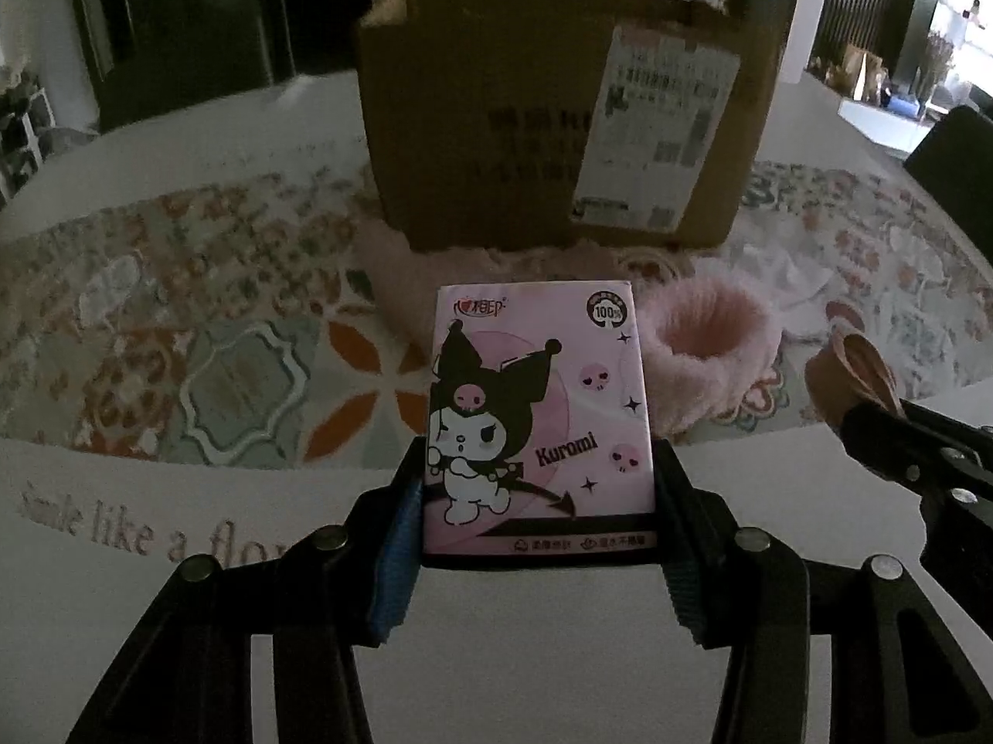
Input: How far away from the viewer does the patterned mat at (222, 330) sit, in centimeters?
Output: 25.3 cm.
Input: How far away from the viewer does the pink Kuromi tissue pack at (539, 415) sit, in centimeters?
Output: 10.5 cm.
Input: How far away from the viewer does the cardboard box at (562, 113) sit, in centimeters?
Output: 23.6 cm.
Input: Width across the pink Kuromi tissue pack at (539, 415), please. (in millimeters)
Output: About 50 mm across.
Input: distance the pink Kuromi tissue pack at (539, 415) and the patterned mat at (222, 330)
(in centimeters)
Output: I'd say 25.1 cm.
